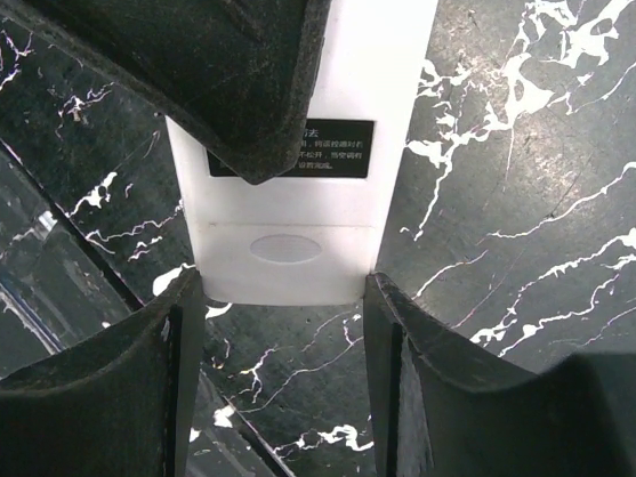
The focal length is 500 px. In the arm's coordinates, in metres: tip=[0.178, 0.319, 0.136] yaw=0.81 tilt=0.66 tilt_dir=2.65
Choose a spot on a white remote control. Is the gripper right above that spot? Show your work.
White remote control: at (286, 234)
Where the gripper would land: (286, 281)
Error right in the image ~ 0.004 m
Error up in the image ~ 0.018 m
Image right, in the arm's axes = (cos(yaw), sin(yaw)) = (cos(0.81), sin(0.81)) = (0.689, 0.724)
Image up, in the arm's axes = (-sin(yaw), cos(yaw)) = (-0.724, 0.689)
Move = error right * image right + error up * image up = 0.004 * (0.689, 0.724) + 0.018 * (-0.724, 0.689) = (-0.010, 0.015) m
Goal = tip + move = (0.178, 0.319) + (-0.010, 0.015) = (0.168, 0.334) m
Distance to move = sqrt((-0.010)**2 + 0.015**2) = 0.018 m
Lined up (within 0.02 m)? 0.018 < 0.02, so yes
